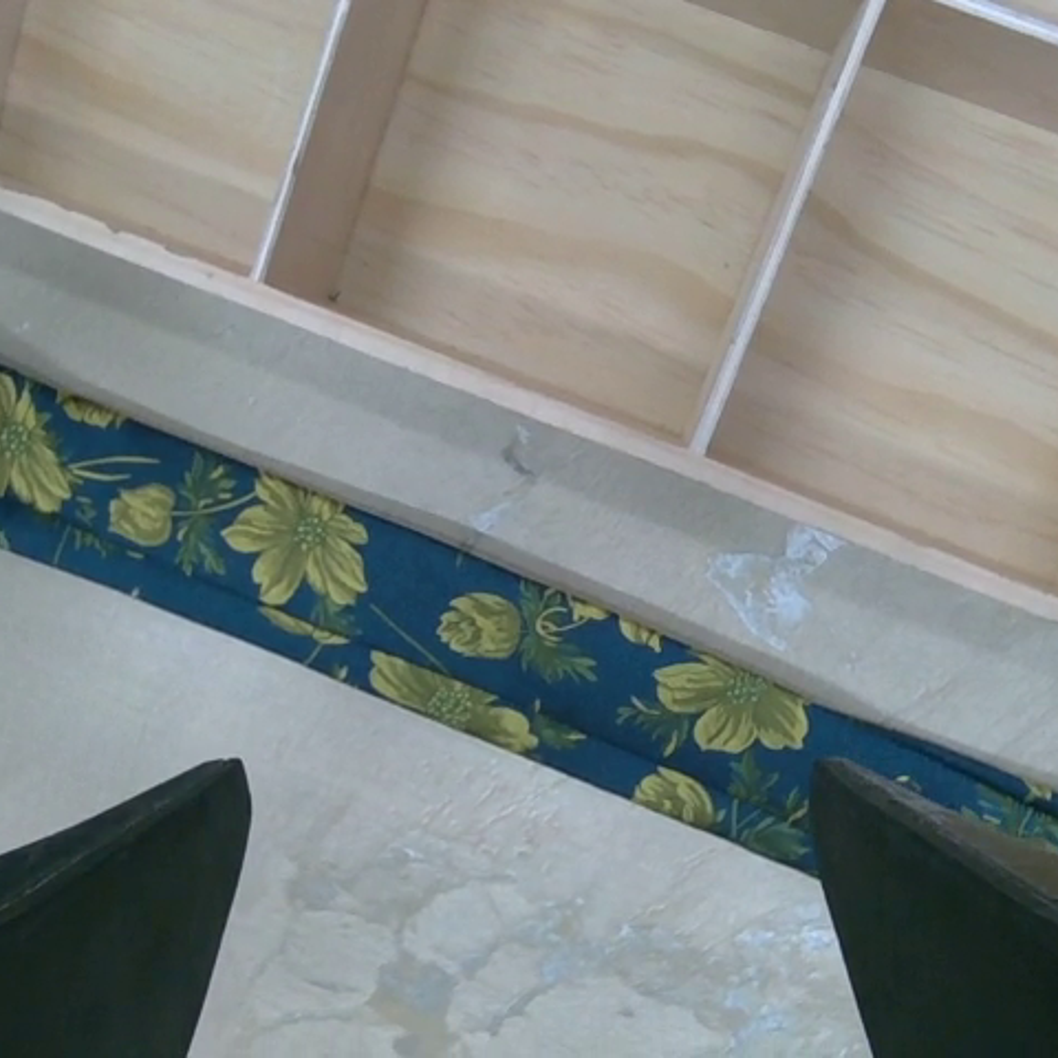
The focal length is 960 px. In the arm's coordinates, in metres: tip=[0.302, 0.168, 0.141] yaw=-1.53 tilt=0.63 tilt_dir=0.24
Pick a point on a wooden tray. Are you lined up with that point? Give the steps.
Wooden tray: pixel (909, 258)
Spot straight below the gripper: (587, 621)
Error right in the picture: about 0.084 m
Error up in the picture: about 0.097 m
Picture right, in the arm's axes = (cos(yaw), sin(yaw)) = (cos(-1.53), sin(-1.53)) = (0.041, -0.999)
Picture up, in the arm's axes = (-sin(yaw), cos(yaw)) = (0.999, 0.041)
Move = error right * picture right + error up * picture up = 0.084 * (0.041, -0.999) + 0.097 * (0.999, 0.041) = (0.100, -0.080) m
New position = tip + move = (0.302, 0.168) + (0.100, -0.080) = (0.402, 0.088) m
Distance to move = sqrt(0.100^2 + (-0.080)^2) = 0.128 m
Lined up (within 0.02 m)? 0.128 >= 0.02, so no
